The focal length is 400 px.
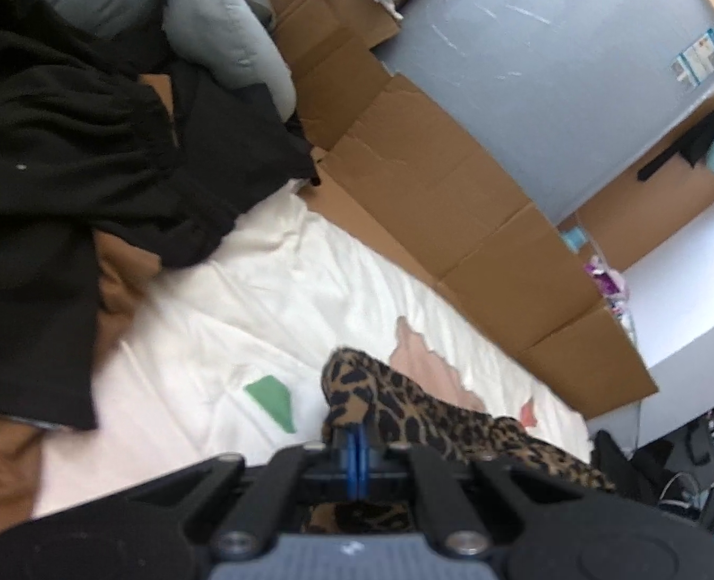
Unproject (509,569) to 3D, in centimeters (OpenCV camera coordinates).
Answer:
(2.4, 4.3, 4.6)

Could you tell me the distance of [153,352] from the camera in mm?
296

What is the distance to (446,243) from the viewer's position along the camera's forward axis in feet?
2.23

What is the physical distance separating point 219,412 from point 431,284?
478mm

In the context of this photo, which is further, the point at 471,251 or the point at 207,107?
the point at 471,251

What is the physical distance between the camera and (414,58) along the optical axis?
57.2cm

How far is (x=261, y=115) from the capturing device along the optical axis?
1.377 ft

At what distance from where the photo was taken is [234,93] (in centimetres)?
40.5

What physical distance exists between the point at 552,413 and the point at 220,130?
705 mm

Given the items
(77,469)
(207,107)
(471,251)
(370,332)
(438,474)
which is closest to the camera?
(438,474)

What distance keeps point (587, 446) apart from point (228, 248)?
2.374 feet

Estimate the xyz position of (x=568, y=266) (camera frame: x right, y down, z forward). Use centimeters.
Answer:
(35.9, -4.7, 59.3)

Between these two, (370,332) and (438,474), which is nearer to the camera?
(438,474)

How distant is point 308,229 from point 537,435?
1.658 ft

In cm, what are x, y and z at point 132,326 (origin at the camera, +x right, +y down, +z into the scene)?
(-19.1, 2.7, 29.2)

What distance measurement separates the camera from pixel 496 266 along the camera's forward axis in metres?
0.65

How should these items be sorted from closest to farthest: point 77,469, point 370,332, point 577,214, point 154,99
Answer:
point 77,469, point 154,99, point 370,332, point 577,214

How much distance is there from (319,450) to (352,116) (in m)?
0.65

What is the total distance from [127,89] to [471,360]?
0.58 m

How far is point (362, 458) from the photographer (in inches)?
3.89

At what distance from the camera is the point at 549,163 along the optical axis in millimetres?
579

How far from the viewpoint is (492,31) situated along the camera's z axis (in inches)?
19.77
